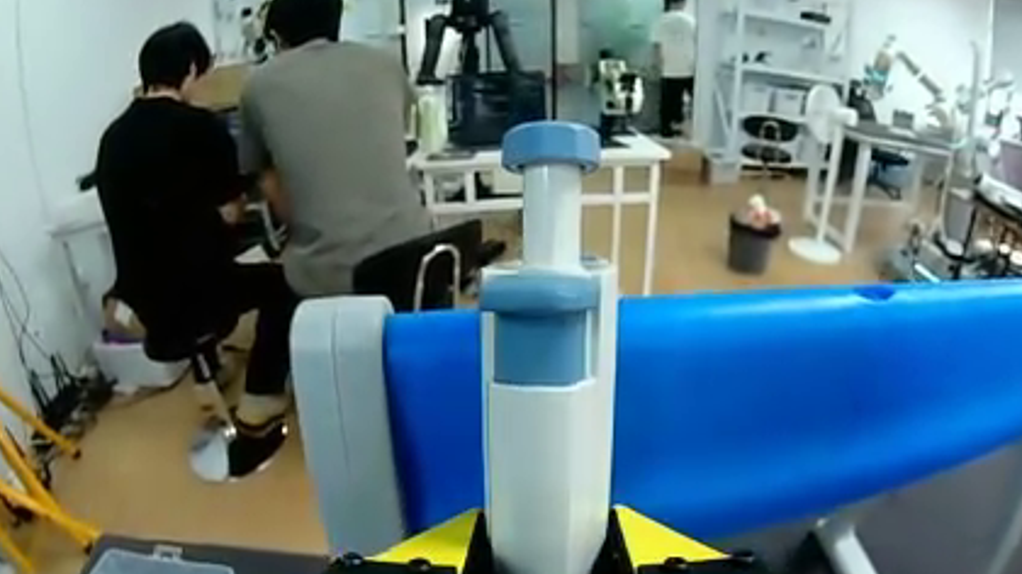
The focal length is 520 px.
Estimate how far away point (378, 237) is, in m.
1.053
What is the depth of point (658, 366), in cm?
12.0
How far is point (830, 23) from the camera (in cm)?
362.0
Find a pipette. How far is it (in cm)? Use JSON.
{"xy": [543, 514], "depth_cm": 9.1}
